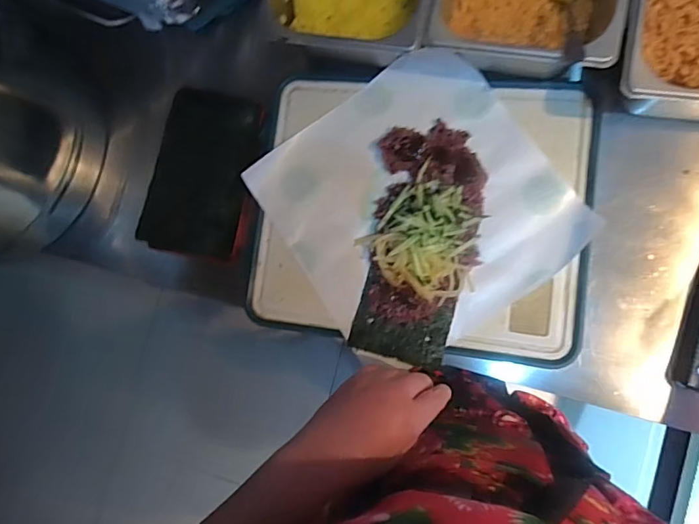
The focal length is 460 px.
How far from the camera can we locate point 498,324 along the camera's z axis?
492mm

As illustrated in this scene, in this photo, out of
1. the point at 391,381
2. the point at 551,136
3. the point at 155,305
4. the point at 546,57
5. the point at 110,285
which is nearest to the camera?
the point at 391,381

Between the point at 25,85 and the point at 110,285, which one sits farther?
the point at 110,285

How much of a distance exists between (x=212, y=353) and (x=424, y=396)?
1223mm

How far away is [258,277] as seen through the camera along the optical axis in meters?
0.537

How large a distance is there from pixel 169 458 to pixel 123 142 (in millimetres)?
1119

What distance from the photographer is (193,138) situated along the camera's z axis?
1.765 feet

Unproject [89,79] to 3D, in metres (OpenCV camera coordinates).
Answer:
(-0.342, -0.241, 0.600)

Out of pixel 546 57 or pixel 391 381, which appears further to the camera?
pixel 546 57

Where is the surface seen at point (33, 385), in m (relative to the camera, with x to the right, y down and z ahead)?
(-0.814, 0.319, 1.173)

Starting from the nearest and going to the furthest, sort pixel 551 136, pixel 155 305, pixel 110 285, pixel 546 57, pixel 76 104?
pixel 546 57, pixel 551 136, pixel 76 104, pixel 110 285, pixel 155 305

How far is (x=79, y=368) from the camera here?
1.300 meters

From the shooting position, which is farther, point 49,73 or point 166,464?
point 166,464

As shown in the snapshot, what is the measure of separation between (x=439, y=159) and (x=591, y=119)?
0.163m

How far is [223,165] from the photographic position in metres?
0.548

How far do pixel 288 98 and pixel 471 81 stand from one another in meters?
0.213

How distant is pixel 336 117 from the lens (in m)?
0.536

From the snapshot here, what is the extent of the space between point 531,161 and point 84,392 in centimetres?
134.7

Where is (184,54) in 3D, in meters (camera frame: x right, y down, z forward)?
(-0.233, -0.294, 0.650)

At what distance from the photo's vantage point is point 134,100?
2.086 ft

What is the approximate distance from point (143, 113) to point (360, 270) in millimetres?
392

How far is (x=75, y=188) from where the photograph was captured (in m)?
0.590

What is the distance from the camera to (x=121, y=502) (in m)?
1.402
